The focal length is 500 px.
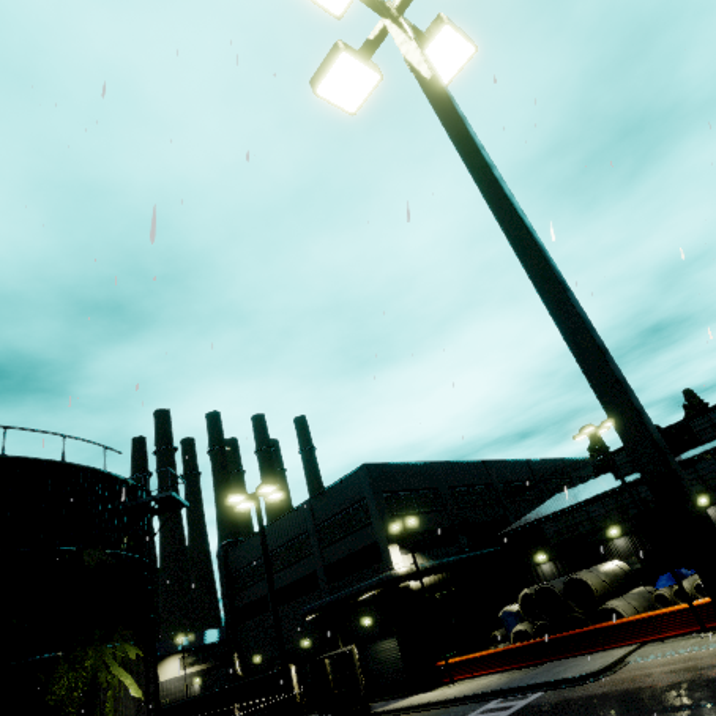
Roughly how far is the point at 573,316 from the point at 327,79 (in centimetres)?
440

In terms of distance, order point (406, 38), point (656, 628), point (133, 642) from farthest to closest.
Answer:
point (656, 628)
point (133, 642)
point (406, 38)

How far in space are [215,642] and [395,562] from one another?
47.9 metres

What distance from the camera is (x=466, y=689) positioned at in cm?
2853

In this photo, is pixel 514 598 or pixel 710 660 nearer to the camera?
pixel 710 660

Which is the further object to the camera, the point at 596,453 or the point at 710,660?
the point at 596,453

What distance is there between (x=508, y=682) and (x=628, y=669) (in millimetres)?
6645

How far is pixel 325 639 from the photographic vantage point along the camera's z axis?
137 ft

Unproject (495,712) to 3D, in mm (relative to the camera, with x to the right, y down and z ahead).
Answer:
(5877, 14937, 22474)

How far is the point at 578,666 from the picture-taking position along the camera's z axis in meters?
25.0

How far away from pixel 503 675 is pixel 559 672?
6.35m

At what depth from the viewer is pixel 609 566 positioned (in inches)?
1250

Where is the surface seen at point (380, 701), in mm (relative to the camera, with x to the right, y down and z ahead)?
(1597, 23502, 36409)

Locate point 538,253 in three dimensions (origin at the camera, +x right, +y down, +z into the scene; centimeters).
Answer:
(139, -82, 385)

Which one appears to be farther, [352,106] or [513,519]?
[513,519]

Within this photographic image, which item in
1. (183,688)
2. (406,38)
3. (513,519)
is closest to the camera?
(406,38)

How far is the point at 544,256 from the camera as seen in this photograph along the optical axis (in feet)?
12.6

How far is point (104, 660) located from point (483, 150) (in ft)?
66.0

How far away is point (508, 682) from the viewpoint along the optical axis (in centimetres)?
2675

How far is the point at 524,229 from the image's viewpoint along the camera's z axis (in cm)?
396

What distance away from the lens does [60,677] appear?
51.7 ft

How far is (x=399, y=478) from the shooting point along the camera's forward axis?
42092mm

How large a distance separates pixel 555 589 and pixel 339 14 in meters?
32.8
